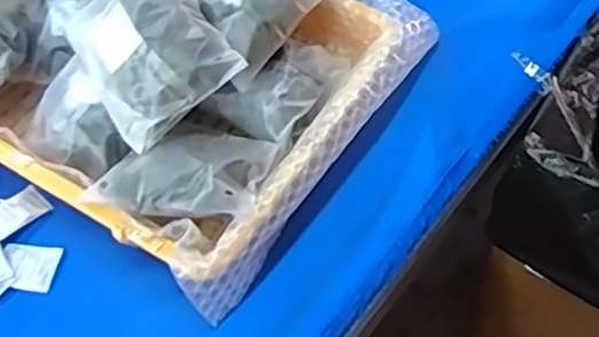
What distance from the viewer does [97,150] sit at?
0.55 meters

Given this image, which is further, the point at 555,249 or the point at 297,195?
the point at 555,249

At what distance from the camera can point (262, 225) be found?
498mm

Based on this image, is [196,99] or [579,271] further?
[579,271]

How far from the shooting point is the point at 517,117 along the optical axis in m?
0.56

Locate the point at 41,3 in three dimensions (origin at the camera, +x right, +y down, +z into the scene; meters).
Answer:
(-0.213, -0.140, 0.620)

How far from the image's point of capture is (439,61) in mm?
595

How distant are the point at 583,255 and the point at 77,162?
406 millimetres

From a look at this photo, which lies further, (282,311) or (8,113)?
(8,113)

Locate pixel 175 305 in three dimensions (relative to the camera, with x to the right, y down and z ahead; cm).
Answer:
(-8.5, 9.6, 53.0)

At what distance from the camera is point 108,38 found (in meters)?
0.54

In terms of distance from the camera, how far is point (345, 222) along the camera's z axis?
53.6 cm

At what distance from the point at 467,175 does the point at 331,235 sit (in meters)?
0.12

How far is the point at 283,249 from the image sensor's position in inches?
21.29

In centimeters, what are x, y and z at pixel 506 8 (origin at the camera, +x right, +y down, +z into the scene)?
(19.5, -15.1, 62.0)

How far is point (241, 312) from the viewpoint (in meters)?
0.52

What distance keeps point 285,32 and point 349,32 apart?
63 mm

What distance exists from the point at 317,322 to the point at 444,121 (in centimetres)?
19.0

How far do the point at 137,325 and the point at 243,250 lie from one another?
100mm

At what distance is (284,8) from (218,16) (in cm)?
5.2

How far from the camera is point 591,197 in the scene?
0.50 m

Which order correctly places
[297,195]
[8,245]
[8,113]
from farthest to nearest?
1. [8,113]
2. [8,245]
3. [297,195]

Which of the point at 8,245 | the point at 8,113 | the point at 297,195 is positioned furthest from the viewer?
the point at 8,113
